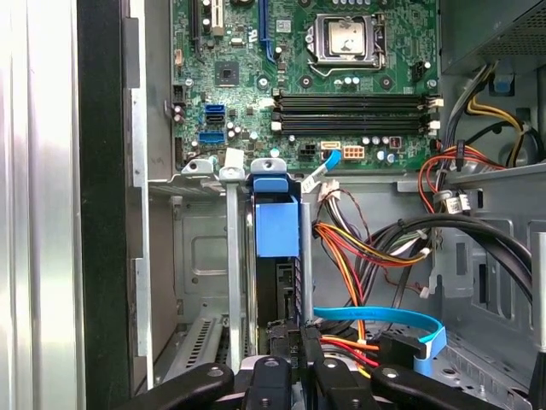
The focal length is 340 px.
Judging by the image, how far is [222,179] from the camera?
0.542ft

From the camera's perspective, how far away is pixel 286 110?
303 millimetres

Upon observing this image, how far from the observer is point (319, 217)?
0.317 metres

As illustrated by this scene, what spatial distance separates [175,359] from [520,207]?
25.3 cm

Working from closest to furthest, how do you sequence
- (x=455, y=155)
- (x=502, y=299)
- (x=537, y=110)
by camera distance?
(x=502, y=299) < (x=455, y=155) < (x=537, y=110)

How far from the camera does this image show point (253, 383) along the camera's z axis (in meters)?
0.099

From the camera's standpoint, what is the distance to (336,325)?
258 mm

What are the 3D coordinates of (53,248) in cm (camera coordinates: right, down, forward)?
(-20.6, 3.7, 31.4)

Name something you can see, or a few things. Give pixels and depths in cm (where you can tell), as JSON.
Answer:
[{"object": "motherboard", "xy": [341, 77], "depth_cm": 31.3}, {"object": "disk", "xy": [277, 225], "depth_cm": 16.8}, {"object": "drive cage", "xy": [206, 257], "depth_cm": 32.1}, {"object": "flat blue cable", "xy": [384, 319]}]

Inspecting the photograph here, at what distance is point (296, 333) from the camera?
16.0 cm

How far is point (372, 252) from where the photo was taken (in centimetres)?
25.1

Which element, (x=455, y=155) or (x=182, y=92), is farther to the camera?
(x=182, y=92)

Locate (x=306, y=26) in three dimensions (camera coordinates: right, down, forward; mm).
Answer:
(32, -170, 312)

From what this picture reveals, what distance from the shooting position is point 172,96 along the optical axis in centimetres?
29.8

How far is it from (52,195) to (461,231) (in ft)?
1.200

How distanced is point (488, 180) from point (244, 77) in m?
0.221

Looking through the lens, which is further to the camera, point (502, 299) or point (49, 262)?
point (49, 262)

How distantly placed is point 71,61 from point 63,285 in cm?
21.2
